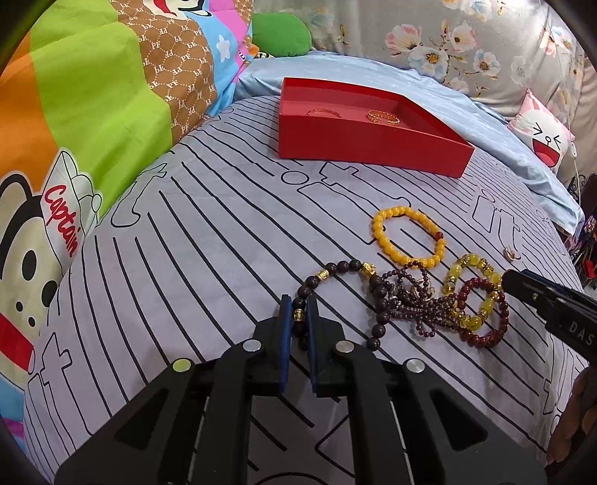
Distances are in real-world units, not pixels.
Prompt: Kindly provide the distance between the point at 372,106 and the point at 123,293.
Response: approximately 48.2cm

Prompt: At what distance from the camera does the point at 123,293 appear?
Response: approximately 11.7cm

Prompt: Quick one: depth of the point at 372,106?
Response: approximately 38.1cm

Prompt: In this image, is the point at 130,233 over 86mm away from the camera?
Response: yes

